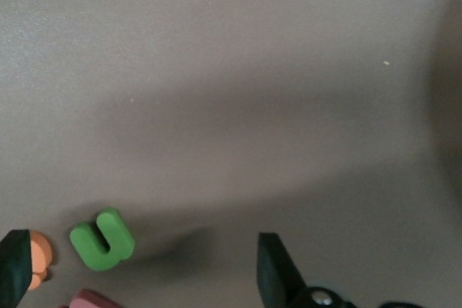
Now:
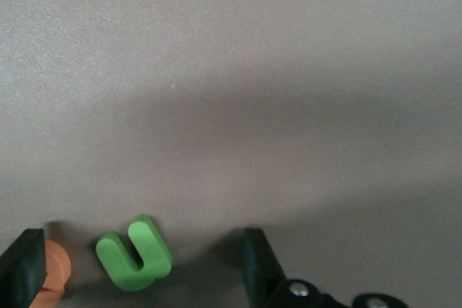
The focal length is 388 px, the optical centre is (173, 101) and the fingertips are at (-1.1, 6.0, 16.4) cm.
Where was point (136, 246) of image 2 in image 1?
[104, 234]
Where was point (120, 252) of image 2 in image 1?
[90, 239]
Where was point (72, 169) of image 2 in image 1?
[50, 170]
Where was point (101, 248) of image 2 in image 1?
[74, 236]
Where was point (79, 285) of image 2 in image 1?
[57, 267]
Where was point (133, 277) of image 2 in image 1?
[101, 259]
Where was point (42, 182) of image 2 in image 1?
[24, 182]
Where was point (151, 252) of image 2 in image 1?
[116, 238]
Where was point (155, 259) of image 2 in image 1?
[119, 244]
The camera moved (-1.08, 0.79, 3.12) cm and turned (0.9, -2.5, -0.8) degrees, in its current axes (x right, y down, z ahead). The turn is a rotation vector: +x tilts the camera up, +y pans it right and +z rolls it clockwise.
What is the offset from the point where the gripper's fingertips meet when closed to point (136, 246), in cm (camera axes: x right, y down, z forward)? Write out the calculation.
In image 1: (104, 234)
Lens distortion: small
Corrected for the turn = (104, 234) rotated by (-0.9, 2.5, 0.8) degrees = (119, 239)
Disparity in x = 119 − 136 = -17 px
Pixels from centre = 119 − 173 = -54 px
Depth = (focal length × move right − pixels from centre × move ahead) ÷ disparity = (388 × (-1.08) − (-54) × 3.12) ÷ (-17) = (-419.04 − (-168.48)) ÷ (-17) = -250.56 ÷ (-17) = 14.7 cm
Right of the camera = (x − centre x) × depth ÷ focal length = (136 − 173) × 14.7 ÷ 388 = -1.4 cm
Down from the camera = (y − centre y) × depth ÷ focal length = (246 − 101) × 14.7 ÷ 388 = 5.5 cm
Offset = (right, down, depth) − fingertips = (-1.4, 5.5, 14.7) − (-1.1, 6.0, 16.4) = (-0.3, -0.5, -1.7) cm
Between the fingers? yes
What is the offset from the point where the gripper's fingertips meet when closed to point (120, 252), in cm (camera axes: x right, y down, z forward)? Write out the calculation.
In image 1: (90, 239)
Lens distortion: small
Corrected for the turn = (90, 239) rotated by (-0.9, 2.5, 0.8) degrees = (105, 244)
Disparity in x = 105 − 120 = -15 px
Pixels from centre = 105 − 173 = -68 px
Depth = (focal length × move right − pixels from centre × move ahead) ÷ disparity = (388 × (-1.08) − (-68) × 3.12) ÷ (-15) = (-419.04 − (-212.16)) ÷ (-15) = -206.88 ÷ (-15) = 13.8 cm
Right of the camera = (x − centre x) × depth ÷ focal length = (120 − 173) × 13.8 ÷ 388 = -1.9 cm
Down from the camera = (y − centre y) × depth ÷ focal length = (252 − 101) × 13.8 ÷ 388 = 5.4 cm
Offset = (right, down, depth) − fingertips = (-1.9, 5.4, 13.8) − (-1.1, 6.0, 16.4) = (-0.8, -0.6, -2.6) cm
Between the fingers? yes
